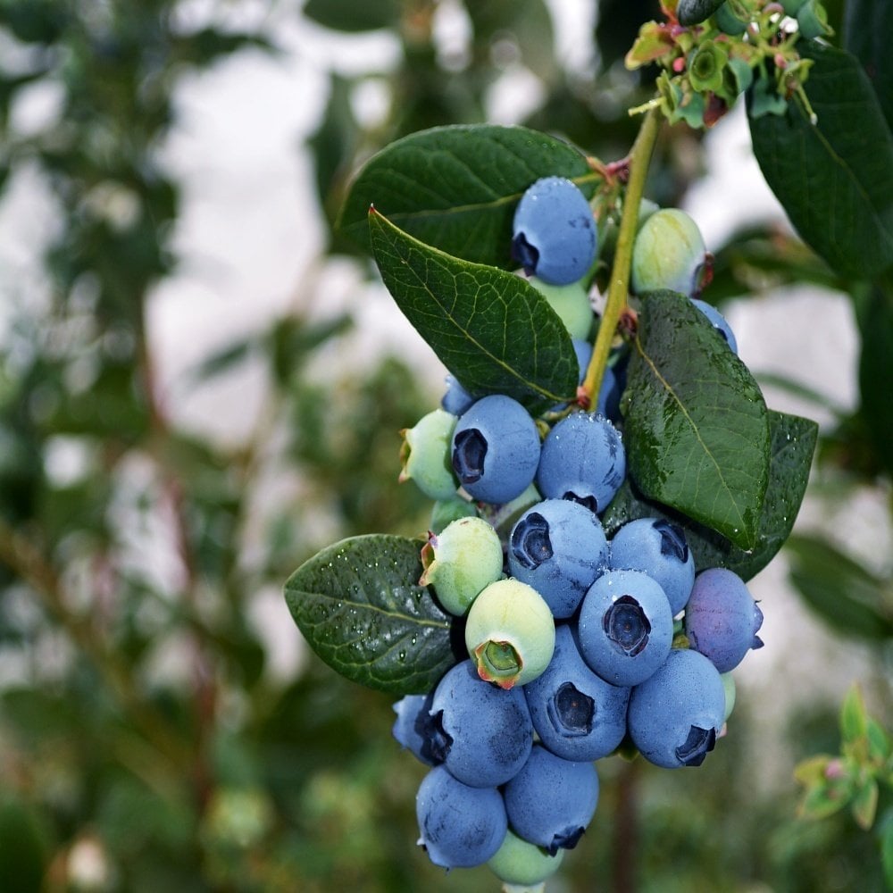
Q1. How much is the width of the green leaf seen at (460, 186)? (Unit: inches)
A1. 0.9 in

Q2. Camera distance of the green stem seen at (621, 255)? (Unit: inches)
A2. 8.7 in

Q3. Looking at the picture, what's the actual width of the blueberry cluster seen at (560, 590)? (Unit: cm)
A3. 4.6 cm

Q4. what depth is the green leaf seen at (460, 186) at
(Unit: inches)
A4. 9.5 in

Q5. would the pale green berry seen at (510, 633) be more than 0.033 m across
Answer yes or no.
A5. No

